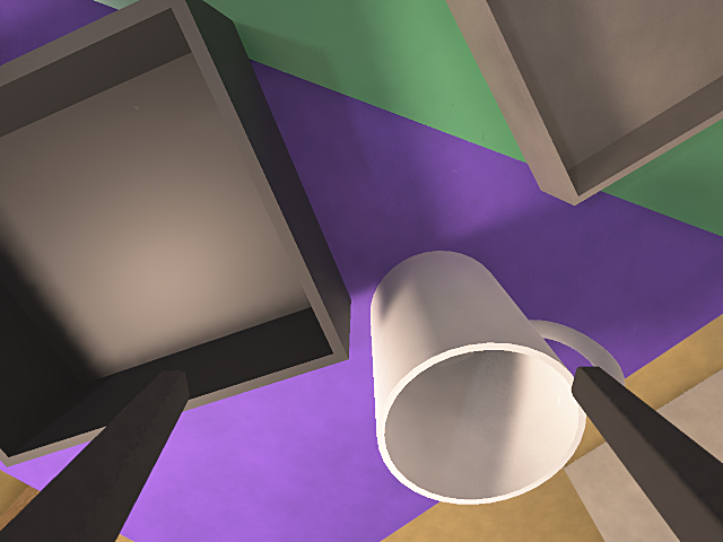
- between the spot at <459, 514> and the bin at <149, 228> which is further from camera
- the spot at <459, 514>
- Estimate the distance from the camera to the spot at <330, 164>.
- 8.6 inches
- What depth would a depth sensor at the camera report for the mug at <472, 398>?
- 9.1 inches
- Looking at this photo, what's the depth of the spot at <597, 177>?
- 7.5 inches
